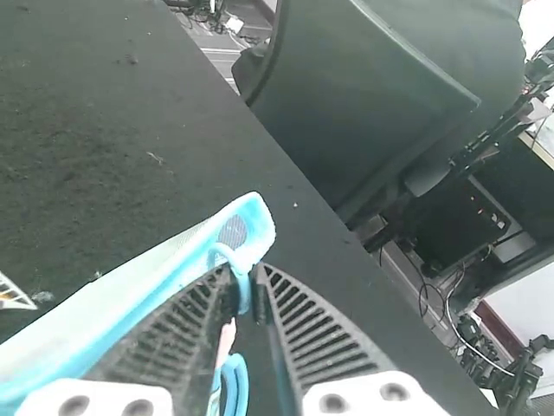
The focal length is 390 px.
depth at the surface at 231,35 (cm)	264
which farther the surface at 18,156 vs the surface at 219,81	surface at 219,81
the surface at 138,49 depth (cm)	57
the surface at 378,37 depth estimate (cm)	64
estimated depth of the surface at 83,216 (cm)	37
